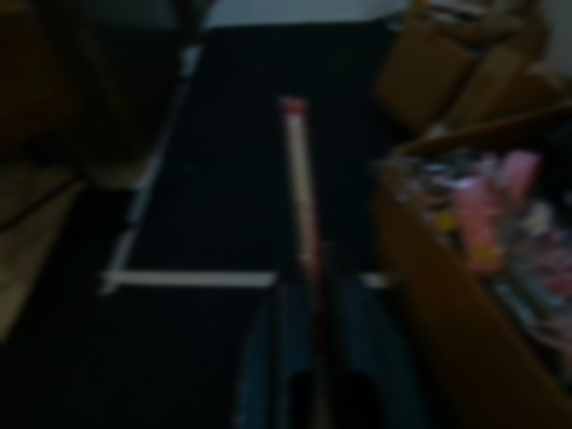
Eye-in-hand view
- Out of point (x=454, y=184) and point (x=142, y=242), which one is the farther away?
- Point (x=142, y=242)
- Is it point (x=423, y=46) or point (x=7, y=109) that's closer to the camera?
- Point (x=7, y=109)
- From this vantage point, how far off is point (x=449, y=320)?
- Around 0.580 m
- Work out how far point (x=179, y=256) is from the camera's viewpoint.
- Around 0.934 m
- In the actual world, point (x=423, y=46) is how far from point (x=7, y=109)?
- Around 0.940 m
